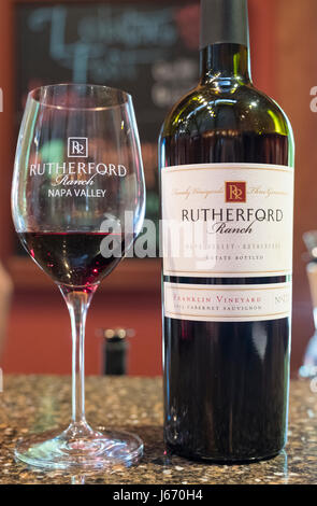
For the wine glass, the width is 3 inches.
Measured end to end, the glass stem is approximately 3 inches.
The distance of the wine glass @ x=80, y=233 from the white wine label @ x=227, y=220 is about 3 inches.
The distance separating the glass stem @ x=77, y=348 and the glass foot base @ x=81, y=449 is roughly 2 inches.
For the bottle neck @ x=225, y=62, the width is 1 inch.
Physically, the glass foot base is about 3 inches in length.
